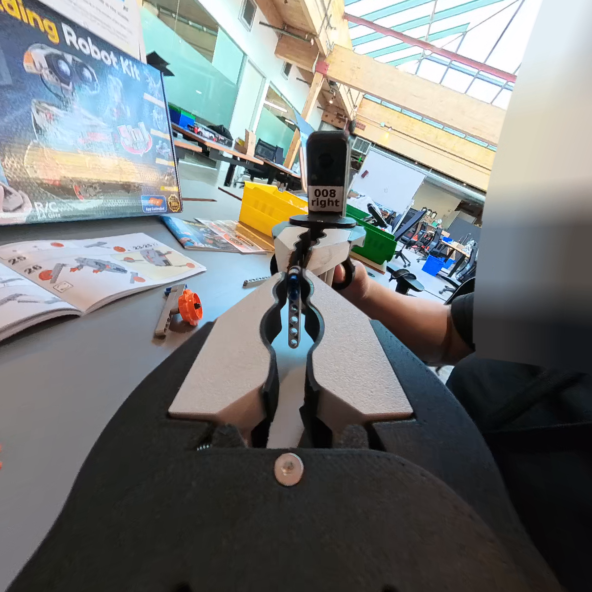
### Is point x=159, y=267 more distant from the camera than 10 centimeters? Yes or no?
Yes

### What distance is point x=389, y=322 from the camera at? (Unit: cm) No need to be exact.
About 38 centimeters

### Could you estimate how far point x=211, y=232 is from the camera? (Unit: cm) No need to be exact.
About 53 centimeters

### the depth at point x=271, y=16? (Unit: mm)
About 4852 millimeters

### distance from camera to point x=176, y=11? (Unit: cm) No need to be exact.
About 367 centimeters

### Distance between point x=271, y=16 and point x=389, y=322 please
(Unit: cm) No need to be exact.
About 711 centimeters

